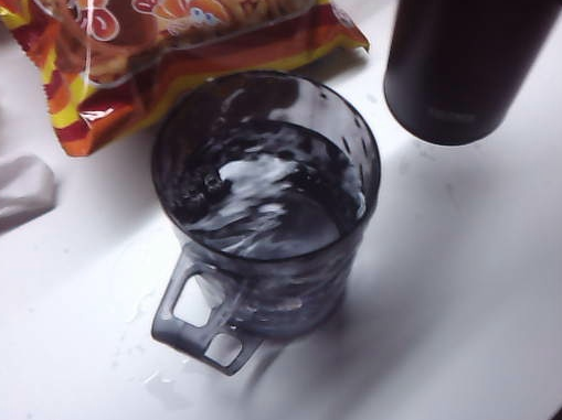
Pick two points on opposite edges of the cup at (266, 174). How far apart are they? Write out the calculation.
Actual size ≈ 11.6 cm
Edges: (266, 71), (266, 337)
Apparent size = 337 - 71 = 266 px
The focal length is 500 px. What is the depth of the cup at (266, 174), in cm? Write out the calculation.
Distance from the camera = focal length · actual size / apparent size = 500 · 11.6 / 266 = 21.8 cm
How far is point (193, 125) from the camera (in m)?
0.181
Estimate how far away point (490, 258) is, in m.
0.269
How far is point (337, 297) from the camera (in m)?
0.229
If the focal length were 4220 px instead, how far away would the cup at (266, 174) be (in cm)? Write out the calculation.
Distance from the camera = focal length · actual size / apparent size = 4220 · 11.6 / 266 = 184.0 cm
